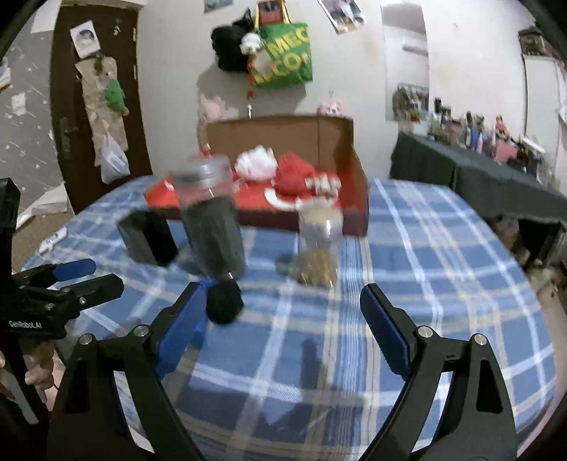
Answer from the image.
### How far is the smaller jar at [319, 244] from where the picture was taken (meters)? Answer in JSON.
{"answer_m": 0.192}

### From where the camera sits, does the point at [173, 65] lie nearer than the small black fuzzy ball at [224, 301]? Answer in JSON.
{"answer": false}

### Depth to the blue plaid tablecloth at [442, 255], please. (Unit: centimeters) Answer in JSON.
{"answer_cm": 23.6}

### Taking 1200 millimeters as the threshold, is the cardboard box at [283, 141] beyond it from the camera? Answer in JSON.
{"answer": false}

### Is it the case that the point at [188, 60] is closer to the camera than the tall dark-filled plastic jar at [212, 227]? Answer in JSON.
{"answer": false}

